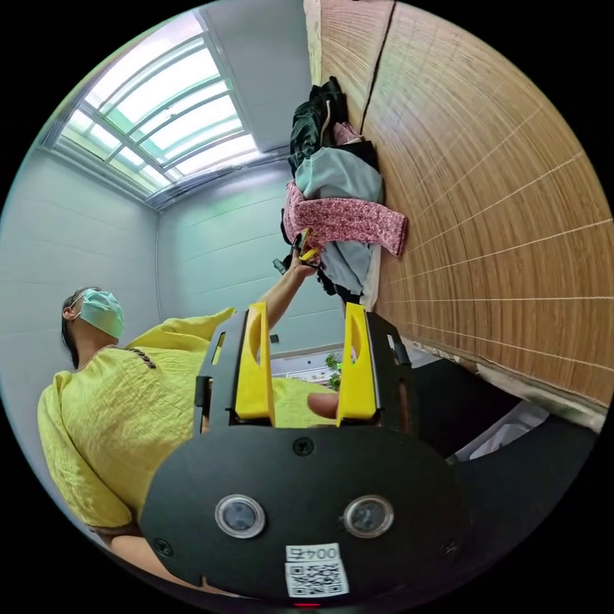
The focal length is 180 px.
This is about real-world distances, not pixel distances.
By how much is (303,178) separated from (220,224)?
2076mm

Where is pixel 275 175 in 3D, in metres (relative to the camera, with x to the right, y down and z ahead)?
(-0.451, -1.887, 2.060)

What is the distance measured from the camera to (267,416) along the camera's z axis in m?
0.058

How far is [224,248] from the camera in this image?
85.66 inches

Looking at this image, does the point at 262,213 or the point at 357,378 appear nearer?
the point at 357,378

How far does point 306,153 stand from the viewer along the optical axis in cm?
52.7

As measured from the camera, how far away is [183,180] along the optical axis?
1.835 meters

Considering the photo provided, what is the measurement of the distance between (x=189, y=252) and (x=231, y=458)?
2885 millimetres

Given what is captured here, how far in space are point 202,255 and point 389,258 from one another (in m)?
2.497

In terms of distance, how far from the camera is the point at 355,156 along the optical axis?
38.6 centimetres

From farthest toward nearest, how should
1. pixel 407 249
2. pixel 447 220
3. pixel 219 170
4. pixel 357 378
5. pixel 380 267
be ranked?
1. pixel 219 170
2. pixel 380 267
3. pixel 407 249
4. pixel 447 220
5. pixel 357 378

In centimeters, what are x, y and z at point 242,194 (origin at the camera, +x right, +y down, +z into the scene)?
(-91.5, -162.6, 210.9)

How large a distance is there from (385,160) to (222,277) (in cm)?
228.9

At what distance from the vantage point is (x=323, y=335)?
225.2 cm

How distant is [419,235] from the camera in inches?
12.56

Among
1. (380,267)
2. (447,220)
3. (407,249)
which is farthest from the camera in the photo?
(380,267)

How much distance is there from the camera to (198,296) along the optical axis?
2225mm

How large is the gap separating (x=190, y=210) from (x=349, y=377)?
3170mm

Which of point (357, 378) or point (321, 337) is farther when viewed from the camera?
point (321, 337)

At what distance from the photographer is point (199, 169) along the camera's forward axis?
6.040 feet

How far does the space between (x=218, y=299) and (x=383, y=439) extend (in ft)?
8.206

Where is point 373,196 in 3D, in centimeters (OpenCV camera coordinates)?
(19.3, -33.1, 43.4)

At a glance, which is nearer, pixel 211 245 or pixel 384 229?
pixel 384 229
